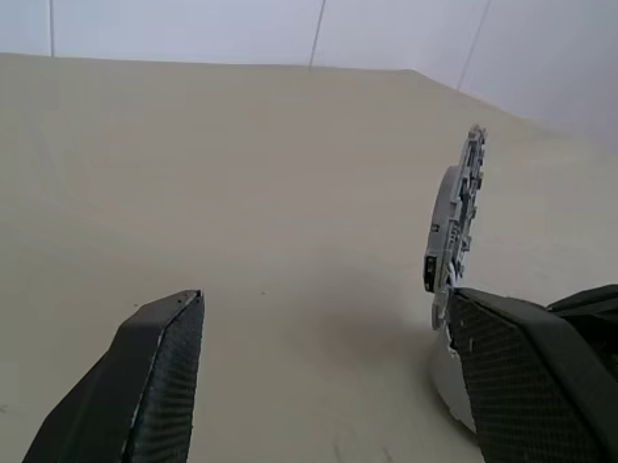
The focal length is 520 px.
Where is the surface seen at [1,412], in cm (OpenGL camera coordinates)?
(-11.3, -6.7, -17.8)

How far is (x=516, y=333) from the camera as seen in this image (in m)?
0.078

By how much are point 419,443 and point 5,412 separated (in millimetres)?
161

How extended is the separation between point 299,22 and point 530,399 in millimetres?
713

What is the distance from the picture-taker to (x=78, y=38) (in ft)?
1.744

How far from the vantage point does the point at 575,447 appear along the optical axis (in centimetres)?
6.3

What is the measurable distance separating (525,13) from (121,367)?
1018 mm

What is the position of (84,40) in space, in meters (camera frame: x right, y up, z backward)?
(-0.235, 0.201, -0.536)

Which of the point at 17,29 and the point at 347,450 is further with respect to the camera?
the point at 17,29

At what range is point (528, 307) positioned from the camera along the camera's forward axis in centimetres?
8.6

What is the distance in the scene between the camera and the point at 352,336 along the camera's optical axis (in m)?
0.257

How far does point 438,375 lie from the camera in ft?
0.768

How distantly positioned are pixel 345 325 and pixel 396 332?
0.088ft

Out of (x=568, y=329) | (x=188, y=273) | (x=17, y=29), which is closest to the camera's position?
(x=568, y=329)

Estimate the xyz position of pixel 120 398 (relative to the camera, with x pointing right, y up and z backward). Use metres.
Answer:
(-0.024, -0.021, -0.063)

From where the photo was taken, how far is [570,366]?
0.228ft

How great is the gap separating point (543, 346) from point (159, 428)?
0.177 feet

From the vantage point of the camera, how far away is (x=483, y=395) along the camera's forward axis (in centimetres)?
8.9

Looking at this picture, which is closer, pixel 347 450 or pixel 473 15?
pixel 347 450

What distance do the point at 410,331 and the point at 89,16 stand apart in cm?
46.8

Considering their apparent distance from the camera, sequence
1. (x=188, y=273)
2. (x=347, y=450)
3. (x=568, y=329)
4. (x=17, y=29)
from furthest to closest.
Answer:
1. (x=17, y=29)
2. (x=188, y=273)
3. (x=347, y=450)
4. (x=568, y=329)

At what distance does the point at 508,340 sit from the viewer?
0.080 m

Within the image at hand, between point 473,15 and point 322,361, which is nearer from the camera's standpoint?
point 322,361
